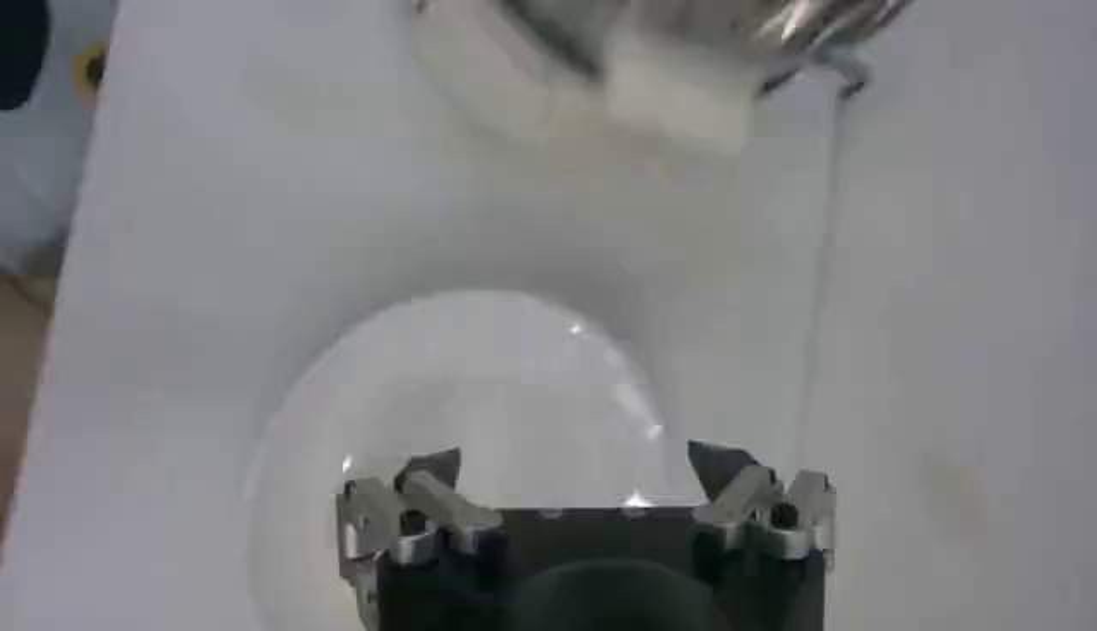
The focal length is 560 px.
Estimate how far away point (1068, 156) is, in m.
0.388
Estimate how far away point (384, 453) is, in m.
0.391
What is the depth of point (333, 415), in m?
0.373
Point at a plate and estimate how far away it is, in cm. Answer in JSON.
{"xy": [465, 414], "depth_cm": 41.4}
